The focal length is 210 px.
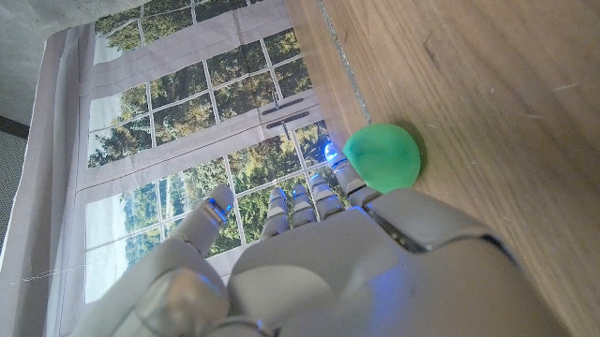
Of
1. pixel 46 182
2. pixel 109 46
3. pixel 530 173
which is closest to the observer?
pixel 530 173

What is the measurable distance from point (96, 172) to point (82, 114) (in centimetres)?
21.1

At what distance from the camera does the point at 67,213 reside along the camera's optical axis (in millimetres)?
563

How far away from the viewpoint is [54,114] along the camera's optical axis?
65.0 centimetres

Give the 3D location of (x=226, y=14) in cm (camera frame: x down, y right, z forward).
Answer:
(-50.7, -23.9, 72.7)

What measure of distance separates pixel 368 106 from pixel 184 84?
2.027ft

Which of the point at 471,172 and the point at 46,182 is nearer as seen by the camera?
the point at 471,172

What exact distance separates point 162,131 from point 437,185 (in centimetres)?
68.8

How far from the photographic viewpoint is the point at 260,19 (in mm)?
707

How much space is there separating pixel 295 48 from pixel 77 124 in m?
0.71

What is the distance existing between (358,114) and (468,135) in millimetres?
191

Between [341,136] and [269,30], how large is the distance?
471 millimetres

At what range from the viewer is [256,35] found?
2.256 ft

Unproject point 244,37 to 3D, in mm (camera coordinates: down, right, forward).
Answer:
(-410, -168, 689)

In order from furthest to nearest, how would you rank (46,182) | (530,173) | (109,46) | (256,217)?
(109,46), (46,182), (256,217), (530,173)

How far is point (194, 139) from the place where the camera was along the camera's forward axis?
0.60 meters

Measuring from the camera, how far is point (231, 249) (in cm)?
50.4

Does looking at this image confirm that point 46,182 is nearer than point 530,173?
No

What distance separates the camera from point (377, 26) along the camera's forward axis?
0.21m

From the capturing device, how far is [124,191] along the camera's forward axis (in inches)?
22.47

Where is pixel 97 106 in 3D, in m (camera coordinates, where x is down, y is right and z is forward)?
(-0.198, -0.631, 0.671)

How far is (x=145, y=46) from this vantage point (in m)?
0.73

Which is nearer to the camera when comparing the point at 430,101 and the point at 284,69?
the point at 430,101
